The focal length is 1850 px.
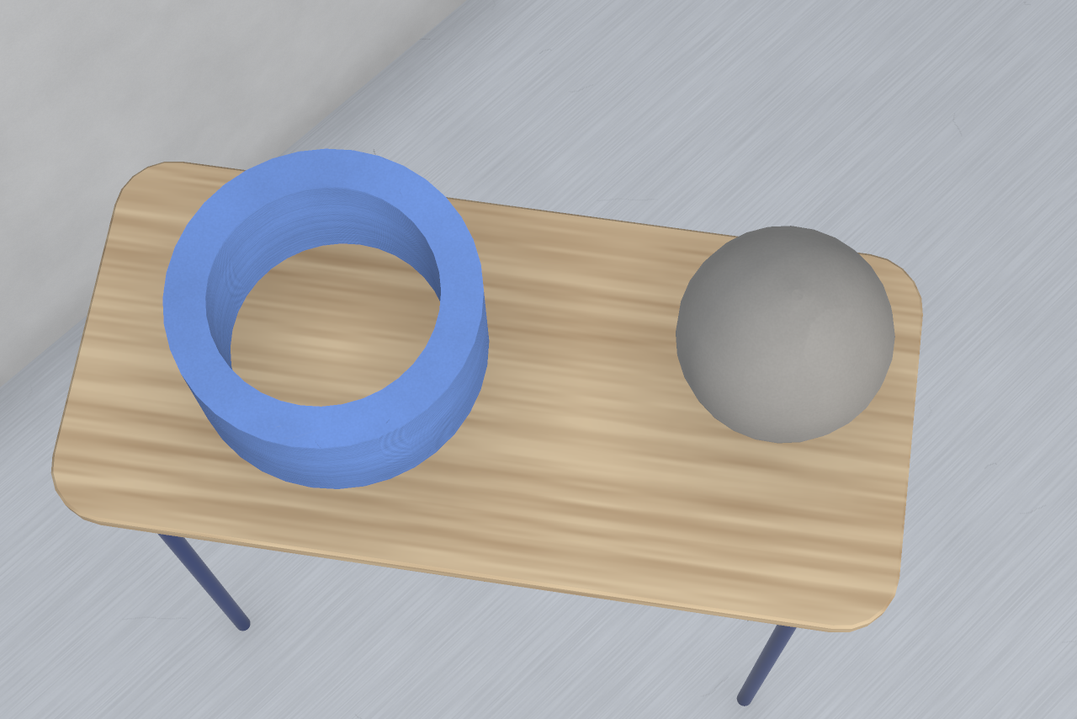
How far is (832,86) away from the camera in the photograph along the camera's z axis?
93.7 centimetres

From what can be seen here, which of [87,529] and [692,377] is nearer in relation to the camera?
[692,377]

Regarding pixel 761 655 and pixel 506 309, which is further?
pixel 761 655

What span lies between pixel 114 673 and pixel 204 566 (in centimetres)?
13.2

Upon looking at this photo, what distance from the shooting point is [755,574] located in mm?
614

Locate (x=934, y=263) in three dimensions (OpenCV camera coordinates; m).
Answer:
(0.193, -0.047, 0.905)

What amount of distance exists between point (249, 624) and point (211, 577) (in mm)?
97

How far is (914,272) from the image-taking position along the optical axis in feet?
2.963

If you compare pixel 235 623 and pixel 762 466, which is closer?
pixel 762 466

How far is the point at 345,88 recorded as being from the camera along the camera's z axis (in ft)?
3.044

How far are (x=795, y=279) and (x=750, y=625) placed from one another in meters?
0.311

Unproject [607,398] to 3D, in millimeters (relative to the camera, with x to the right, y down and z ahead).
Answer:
(24, 13, 635)

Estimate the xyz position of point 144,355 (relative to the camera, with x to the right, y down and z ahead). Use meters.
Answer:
(-0.137, -0.001, 0.642)

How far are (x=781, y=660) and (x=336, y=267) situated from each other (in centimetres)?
31.2

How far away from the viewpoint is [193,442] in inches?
24.86

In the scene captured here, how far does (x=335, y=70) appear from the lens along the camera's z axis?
2.969 ft

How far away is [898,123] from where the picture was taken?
0.930 metres

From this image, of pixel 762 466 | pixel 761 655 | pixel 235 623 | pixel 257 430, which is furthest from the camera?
pixel 235 623

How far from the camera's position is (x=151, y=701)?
838 mm

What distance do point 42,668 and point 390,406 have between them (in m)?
0.340

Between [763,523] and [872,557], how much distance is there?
0.124 feet

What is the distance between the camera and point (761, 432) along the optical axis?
591 mm

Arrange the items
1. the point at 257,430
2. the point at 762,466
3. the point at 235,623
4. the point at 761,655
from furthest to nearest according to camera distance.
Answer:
the point at 235,623 → the point at 761,655 → the point at 762,466 → the point at 257,430
